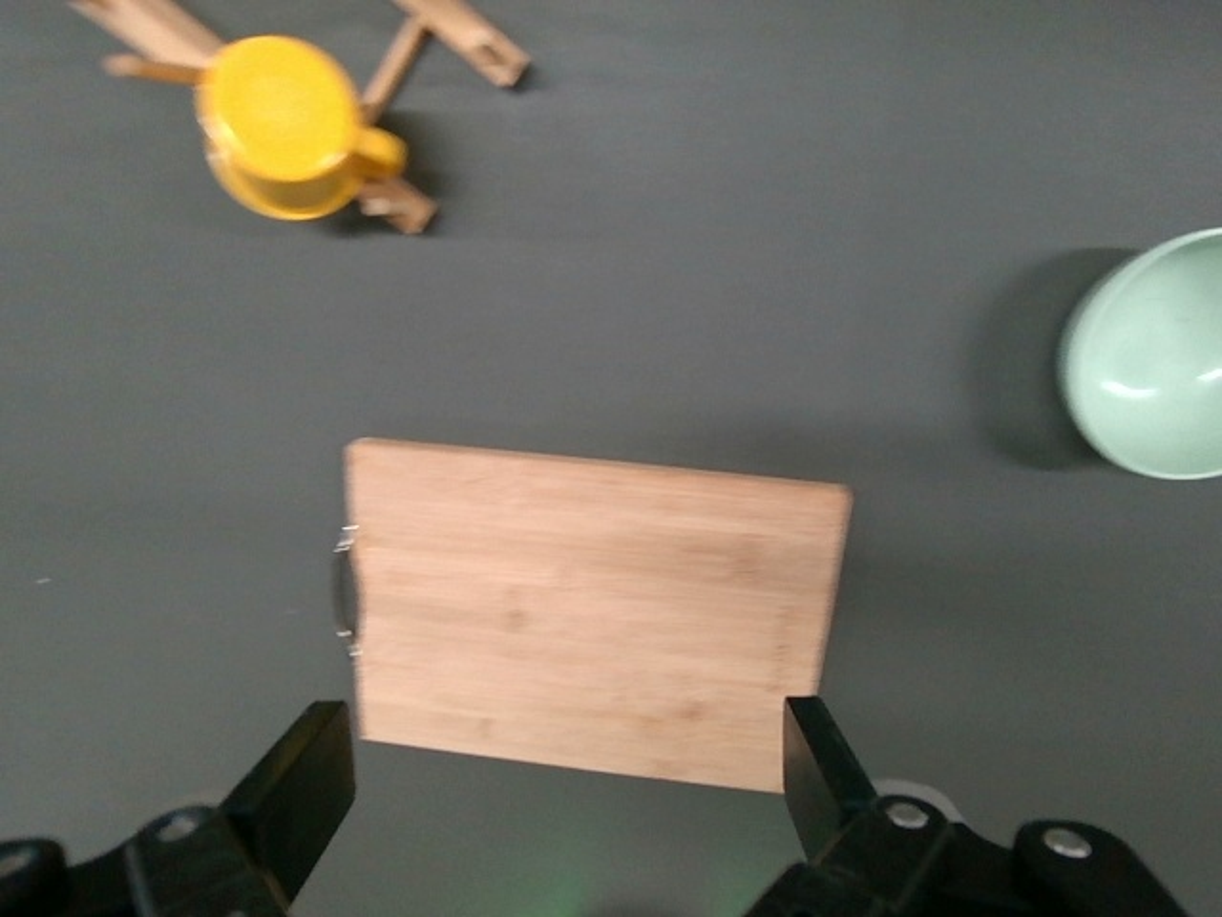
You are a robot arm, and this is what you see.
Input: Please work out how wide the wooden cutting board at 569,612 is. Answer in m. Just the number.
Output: 0.330
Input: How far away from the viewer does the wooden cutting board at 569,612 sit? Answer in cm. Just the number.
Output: 51.4
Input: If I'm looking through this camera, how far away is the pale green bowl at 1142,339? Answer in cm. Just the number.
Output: 43.6
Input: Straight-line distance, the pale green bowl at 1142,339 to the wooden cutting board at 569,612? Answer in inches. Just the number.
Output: 15.6
